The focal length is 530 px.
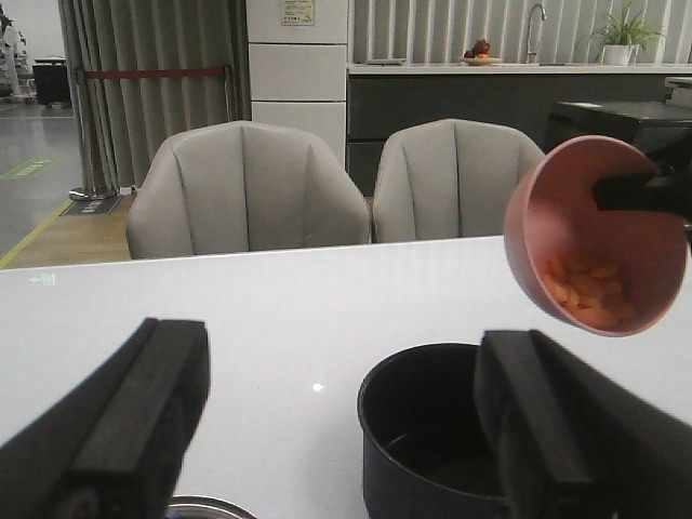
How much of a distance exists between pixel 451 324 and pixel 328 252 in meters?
0.290

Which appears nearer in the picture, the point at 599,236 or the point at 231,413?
the point at 599,236

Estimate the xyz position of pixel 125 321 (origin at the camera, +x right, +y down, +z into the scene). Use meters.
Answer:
(-0.278, 0.109, 0.672)

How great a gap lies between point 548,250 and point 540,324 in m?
0.320

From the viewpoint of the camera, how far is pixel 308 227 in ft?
3.773

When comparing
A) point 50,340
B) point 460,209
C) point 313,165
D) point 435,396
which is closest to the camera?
point 435,396

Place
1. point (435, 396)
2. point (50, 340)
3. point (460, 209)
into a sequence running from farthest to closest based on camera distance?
point (460, 209)
point (50, 340)
point (435, 396)

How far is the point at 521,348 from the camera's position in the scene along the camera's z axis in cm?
10.3

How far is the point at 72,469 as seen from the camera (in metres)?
0.068

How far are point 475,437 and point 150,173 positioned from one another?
838 mm

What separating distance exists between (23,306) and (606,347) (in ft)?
2.407

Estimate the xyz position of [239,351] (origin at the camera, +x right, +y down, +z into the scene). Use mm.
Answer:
(-124, 134, 611)

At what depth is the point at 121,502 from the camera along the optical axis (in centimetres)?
7.1

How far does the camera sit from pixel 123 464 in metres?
0.071

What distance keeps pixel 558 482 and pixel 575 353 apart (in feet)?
1.945

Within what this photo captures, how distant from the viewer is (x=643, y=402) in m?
0.080

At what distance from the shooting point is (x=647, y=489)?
0.068 metres

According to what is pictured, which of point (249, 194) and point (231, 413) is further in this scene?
point (249, 194)

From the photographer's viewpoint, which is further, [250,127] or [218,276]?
[250,127]

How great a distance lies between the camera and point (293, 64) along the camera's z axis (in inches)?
121.75

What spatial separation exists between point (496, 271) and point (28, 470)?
2.663 feet

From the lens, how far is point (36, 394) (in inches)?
21.05

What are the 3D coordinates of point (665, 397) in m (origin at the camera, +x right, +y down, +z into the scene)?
(0.323, 0.164, 0.541)
